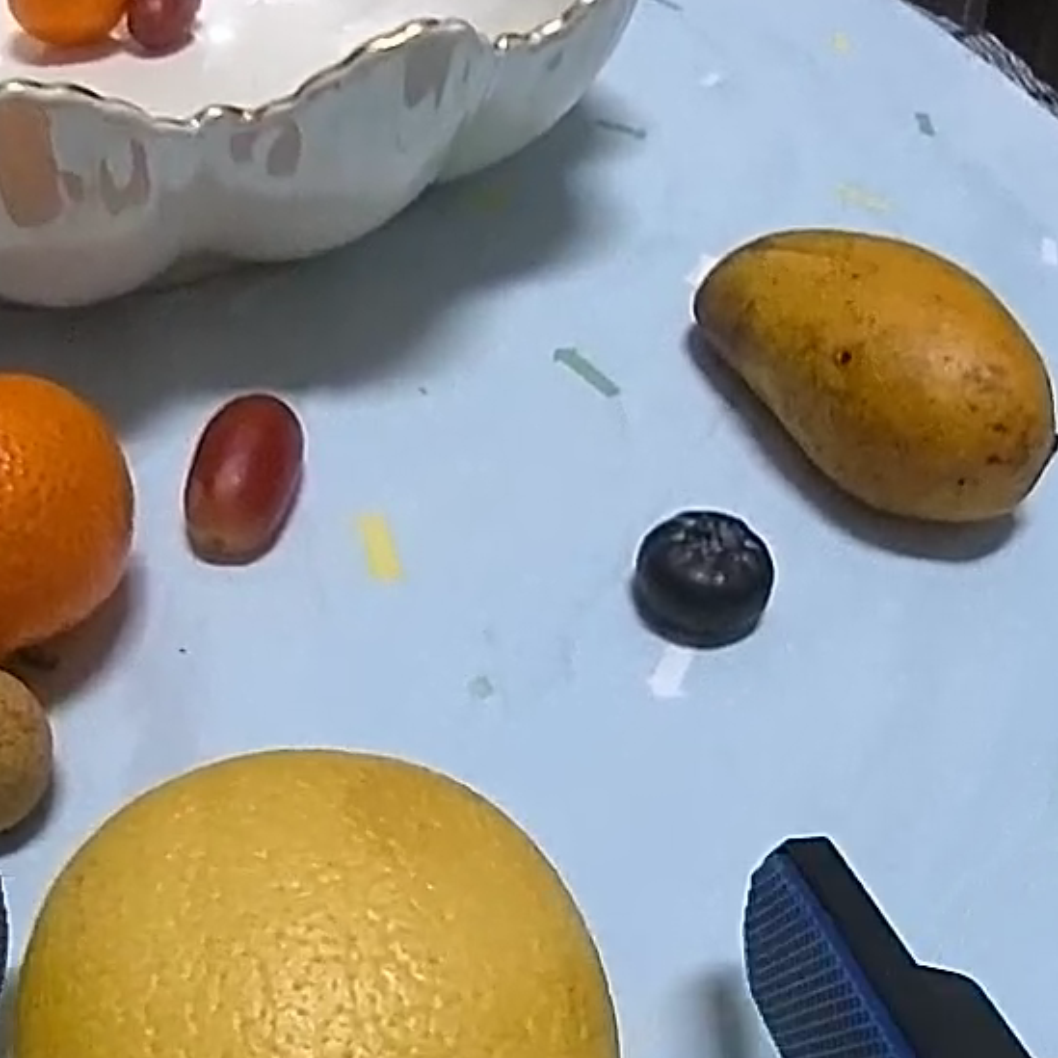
direction to move the mango to reach the blueberry, left or right: left
The red grape, compared to the blueberry, appears on the left side in the image.
the on-screen vertical direction for getting the blueberry to the mango is up
